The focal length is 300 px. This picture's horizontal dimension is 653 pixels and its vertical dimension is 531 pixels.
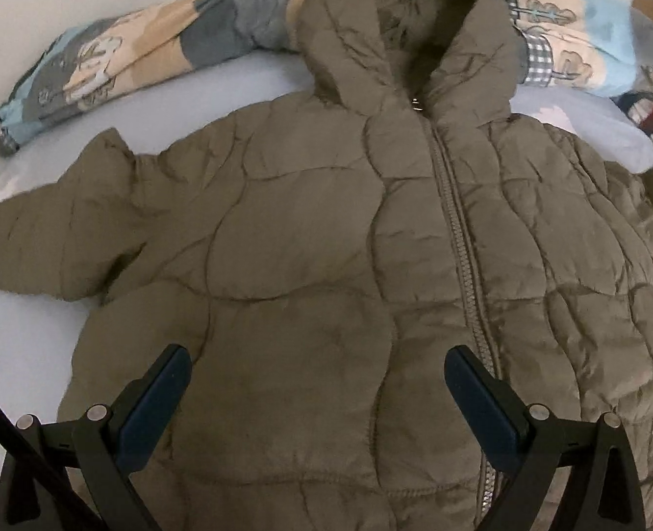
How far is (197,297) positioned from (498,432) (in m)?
0.154

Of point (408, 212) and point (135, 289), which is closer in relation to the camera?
point (135, 289)

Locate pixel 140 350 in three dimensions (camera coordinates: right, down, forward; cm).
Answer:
(-9.9, 4.6, 13.4)

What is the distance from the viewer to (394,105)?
245mm

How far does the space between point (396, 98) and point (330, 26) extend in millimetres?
102

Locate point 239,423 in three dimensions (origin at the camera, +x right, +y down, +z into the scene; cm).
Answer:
(-3.7, 6.9, 11.6)

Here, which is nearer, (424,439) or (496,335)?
(424,439)

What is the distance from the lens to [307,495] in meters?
0.099

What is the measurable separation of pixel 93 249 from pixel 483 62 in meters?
0.387

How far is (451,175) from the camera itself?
0.210 meters

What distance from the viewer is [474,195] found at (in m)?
0.197

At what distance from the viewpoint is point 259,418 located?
0.386 feet

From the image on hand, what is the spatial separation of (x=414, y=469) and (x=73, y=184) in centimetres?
30.3

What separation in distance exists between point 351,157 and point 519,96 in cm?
33.0

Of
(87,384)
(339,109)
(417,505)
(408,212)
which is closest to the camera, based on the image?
(417,505)

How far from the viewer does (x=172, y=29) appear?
323 millimetres

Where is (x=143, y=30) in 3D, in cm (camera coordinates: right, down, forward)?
(-33.5, -43.1, 34.9)

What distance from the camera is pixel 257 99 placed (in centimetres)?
32.7

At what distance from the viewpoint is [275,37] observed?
1.198 ft

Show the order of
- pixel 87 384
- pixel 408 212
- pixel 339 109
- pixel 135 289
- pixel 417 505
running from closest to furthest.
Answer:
pixel 417 505, pixel 87 384, pixel 135 289, pixel 408 212, pixel 339 109

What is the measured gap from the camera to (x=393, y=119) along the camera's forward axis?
23.9cm

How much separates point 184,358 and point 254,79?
0.396m

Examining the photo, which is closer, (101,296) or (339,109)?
(101,296)
